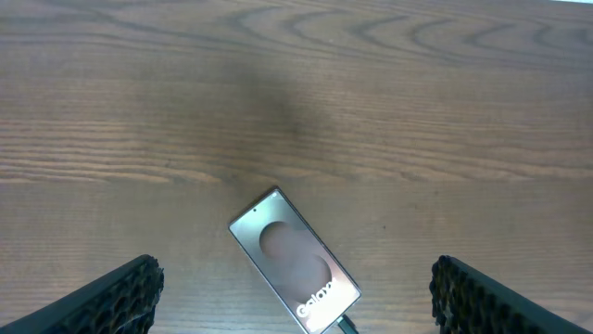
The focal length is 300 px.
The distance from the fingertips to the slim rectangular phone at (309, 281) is 27 cm.
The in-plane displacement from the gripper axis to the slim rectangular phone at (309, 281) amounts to 1 cm right and 20 cm down.
